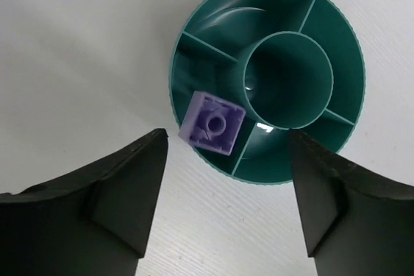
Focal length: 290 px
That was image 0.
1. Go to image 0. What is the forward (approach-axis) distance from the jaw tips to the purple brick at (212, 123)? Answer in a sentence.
The purple brick at (212, 123) lies ahead of the gripper tips, along the gripper axis, by 3.3 centimetres.
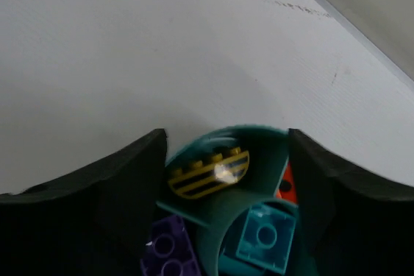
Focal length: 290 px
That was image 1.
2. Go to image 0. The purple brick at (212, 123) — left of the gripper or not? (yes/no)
yes
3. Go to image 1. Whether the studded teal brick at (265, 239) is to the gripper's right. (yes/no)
yes
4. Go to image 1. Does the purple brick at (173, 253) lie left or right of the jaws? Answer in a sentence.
Relative to my fingers, the purple brick at (173, 253) is on my left.
